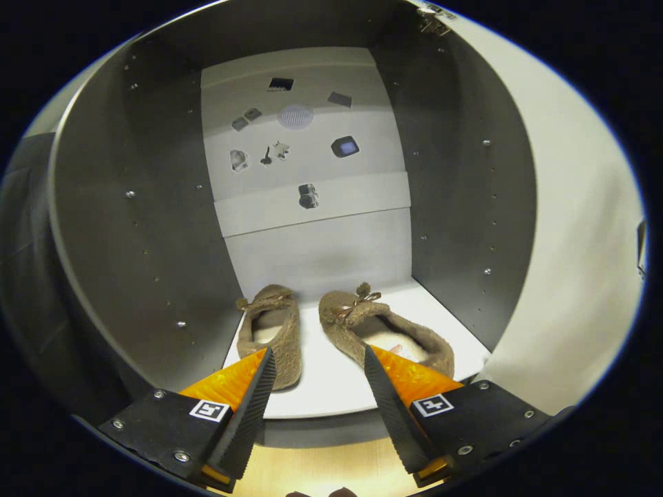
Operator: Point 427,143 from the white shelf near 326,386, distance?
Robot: About 38.6 centimetres
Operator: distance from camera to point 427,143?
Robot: About 27.4 centimetres
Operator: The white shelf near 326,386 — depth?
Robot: About 21.2 centimetres
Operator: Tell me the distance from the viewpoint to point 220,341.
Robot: About 26.3 centimetres
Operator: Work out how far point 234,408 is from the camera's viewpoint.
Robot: About 6.6 centimetres
